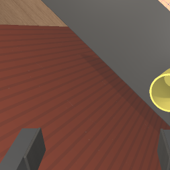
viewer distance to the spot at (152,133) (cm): 82.3
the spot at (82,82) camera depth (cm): 79.9
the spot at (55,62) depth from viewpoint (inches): 31.1
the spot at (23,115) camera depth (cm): 53.6
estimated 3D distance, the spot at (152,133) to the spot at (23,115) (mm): 565
